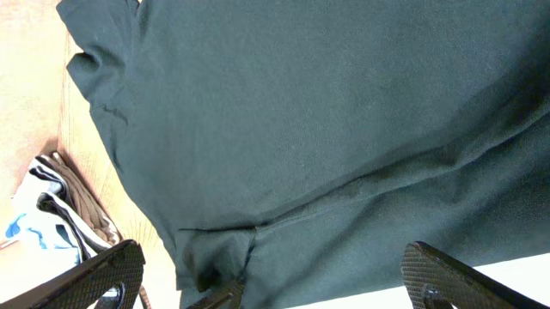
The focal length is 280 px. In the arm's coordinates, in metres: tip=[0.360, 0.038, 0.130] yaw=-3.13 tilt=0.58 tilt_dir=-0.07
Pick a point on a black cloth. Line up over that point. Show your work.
Black cloth: at (323, 127)
Going straight down, the gripper lands at: (378, 142)
Gap right in the image ≈ -0.044 m
Gap up in the image ≈ 0.004 m
Image right, in the arm's axes = (cos(yaw), sin(yaw)) = (cos(-3.13), sin(-3.13)) = (-1.000, -0.012)
Image up, in the arm's axes = (-sin(yaw), cos(yaw)) = (0.012, -1.000)
Move = gap right × image right + gap up × image up = -0.044 × (-1.000, -0.012) + 0.004 × (0.012, -1.000) = (0.044, -0.003) m
Goal = tip + move = (0.360, 0.038) + (0.044, -0.003) = (0.404, 0.035) m
Distance to move = √(0.044² + (-0.003)²) = 0.044 m
Already lined up (within 0.02 m)? 0.044 ≥ 0.02, so no
